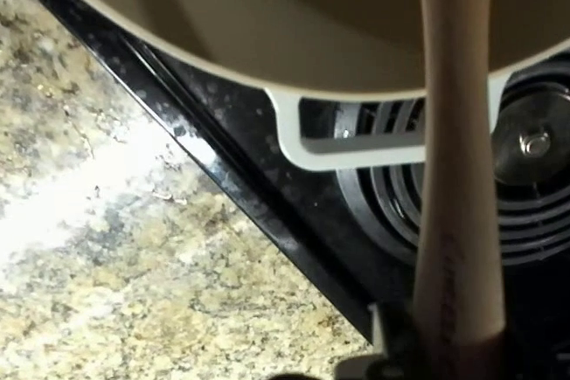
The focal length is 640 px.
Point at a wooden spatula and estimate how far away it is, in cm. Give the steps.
Pixel: (460, 290)
Endpoints: (421, 223), (497, 223)
Size in the image = 497 − 421 = 76 px
True size ≈ 1.8 cm
Distance = focal length × true size / size in the image = 640 × 1.8 / 76 = 15.2 cm
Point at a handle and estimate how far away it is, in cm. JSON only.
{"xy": [363, 150], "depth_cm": 23.3}
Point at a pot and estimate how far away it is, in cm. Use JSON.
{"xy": [301, 32], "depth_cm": 22.6}
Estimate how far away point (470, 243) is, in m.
0.150
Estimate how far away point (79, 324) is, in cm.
51.1
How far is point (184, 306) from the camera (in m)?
0.512
